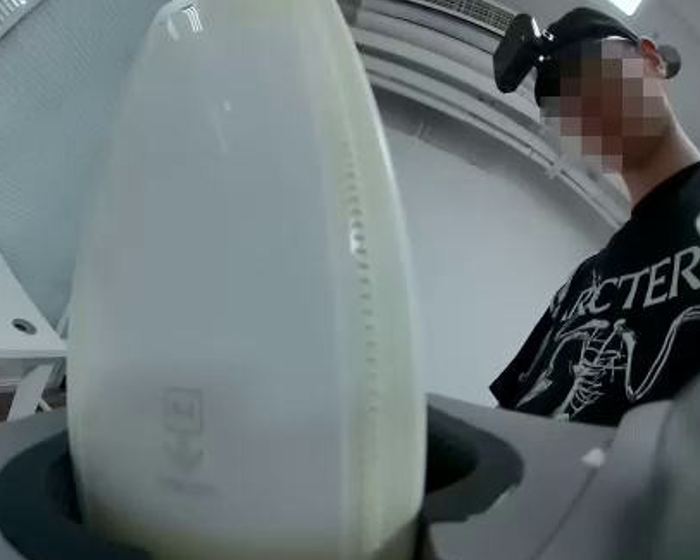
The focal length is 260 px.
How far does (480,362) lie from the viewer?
144.7 cm

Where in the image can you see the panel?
(250, 319)

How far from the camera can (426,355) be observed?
1414 millimetres

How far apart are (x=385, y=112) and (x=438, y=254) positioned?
1048 millimetres

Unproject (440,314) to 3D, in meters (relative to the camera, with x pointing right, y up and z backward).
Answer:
(0.503, -0.189, -1.463)

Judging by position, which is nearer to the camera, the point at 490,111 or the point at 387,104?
the point at 490,111

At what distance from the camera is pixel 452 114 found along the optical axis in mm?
1528

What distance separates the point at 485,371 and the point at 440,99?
1.640 meters

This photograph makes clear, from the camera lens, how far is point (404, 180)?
1.585 m

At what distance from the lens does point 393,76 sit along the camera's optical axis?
1.421 metres

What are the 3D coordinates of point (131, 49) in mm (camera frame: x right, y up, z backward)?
(-780, 925, -564)

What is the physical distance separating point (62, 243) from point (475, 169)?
237.5 centimetres

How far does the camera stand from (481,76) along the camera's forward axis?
51.59 inches

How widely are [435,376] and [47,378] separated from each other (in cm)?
207.0

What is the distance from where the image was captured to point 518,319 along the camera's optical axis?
5.026 ft

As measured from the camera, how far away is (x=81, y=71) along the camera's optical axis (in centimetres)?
43.5

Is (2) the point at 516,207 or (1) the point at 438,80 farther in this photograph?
(2) the point at 516,207
